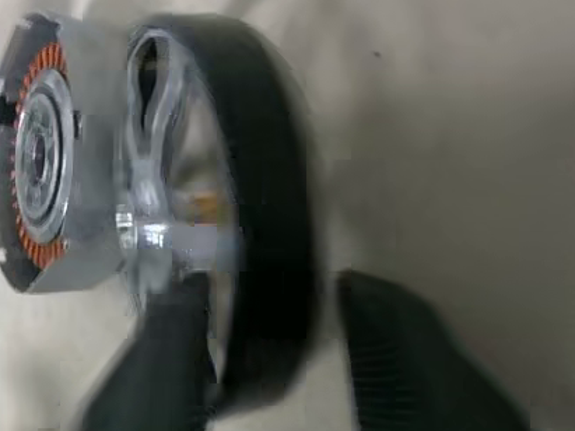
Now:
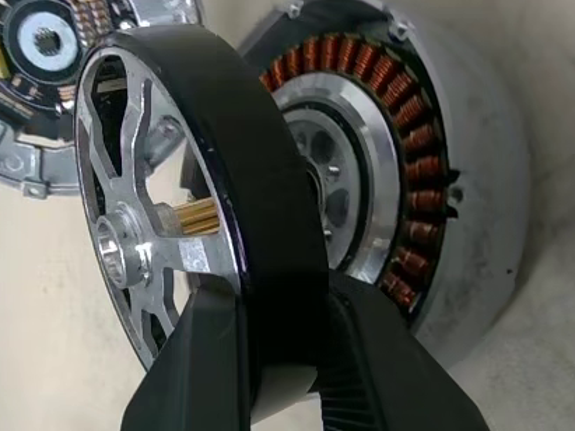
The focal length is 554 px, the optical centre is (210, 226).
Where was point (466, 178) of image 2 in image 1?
[93, 114]
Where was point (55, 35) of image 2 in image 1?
out of view
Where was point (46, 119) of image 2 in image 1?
out of view
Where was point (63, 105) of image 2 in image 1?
out of view
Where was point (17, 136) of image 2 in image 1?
out of view
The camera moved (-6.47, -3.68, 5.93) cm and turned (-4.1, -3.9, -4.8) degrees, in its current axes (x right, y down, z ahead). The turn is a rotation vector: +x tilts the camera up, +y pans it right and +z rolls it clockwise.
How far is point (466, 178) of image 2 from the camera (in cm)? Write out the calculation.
Match in image 1: (93, 114)
Lens distortion: small
Corrected for the turn = (93, 114) rotated by (4.1, 3.9, 4.8) degrees = (142, 66)
Disparity in x = 142 - 466 = -324 px
Pixels from centre = 142 - 210 = -68 px
Depth = (focal length * move right - pixels from centre * move ahead) / disparity = (554 * (-6.47) - (-68) * 5.93) / (-324) = (-3584.38 - (-403.24)) / (-324) = -3181.14 / (-324) = 9.8 cm
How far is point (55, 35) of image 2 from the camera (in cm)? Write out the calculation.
Match in image 1: out of view, so can't triangulate
Estimated depth: about 15.6 cm
